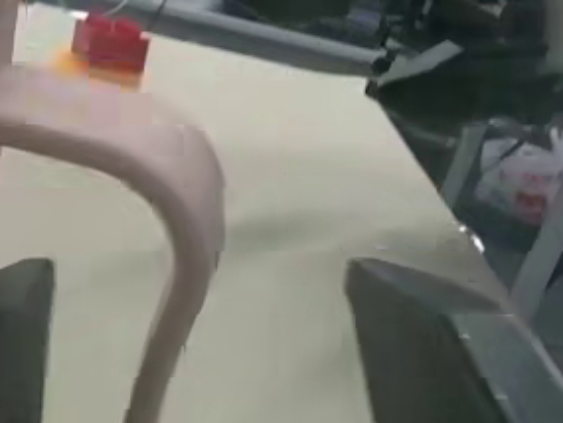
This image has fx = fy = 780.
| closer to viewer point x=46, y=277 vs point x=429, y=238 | point x=46, y=277 |
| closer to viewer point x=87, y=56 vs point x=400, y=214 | point x=400, y=214 |
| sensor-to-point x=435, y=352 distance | 3.1 inches |
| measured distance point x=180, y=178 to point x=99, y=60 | 19.4 inches |
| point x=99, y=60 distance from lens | 21.5 inches |
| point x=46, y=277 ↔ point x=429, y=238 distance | 12.1 inches |
